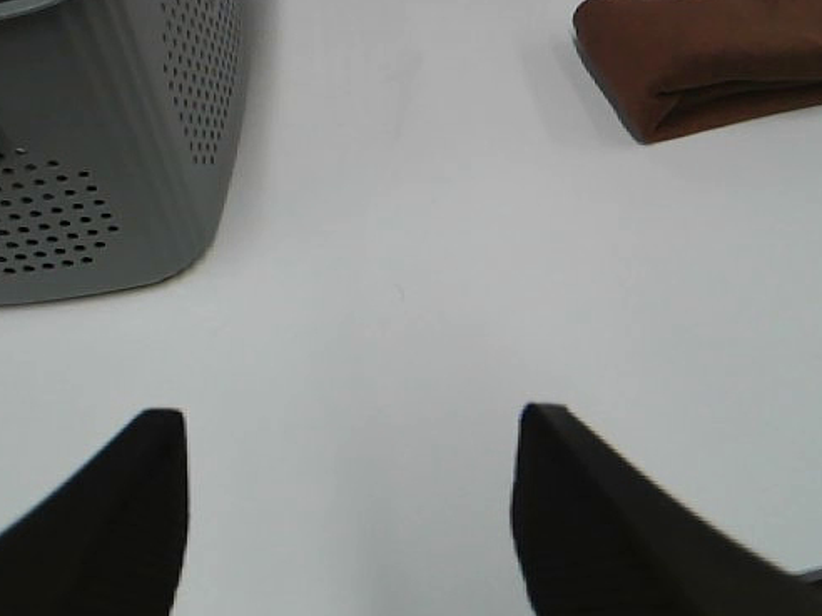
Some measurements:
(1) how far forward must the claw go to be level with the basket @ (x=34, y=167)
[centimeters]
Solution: 27.2 cm
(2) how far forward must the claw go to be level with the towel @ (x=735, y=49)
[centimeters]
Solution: 37.7 cm
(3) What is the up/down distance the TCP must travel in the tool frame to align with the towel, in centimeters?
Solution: up 1.0 cm
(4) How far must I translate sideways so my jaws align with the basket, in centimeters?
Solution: left 14.1 cm
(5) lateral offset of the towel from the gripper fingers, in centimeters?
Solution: right 22.6 cm
